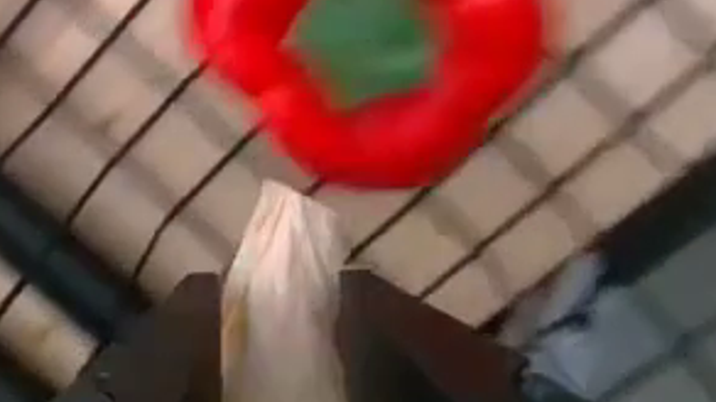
depth to pixel (464, 13): 17.0 cm
depth to pixel (329, 373): 10.3 cm
depth to pixel (57, 268): 24.9 cm
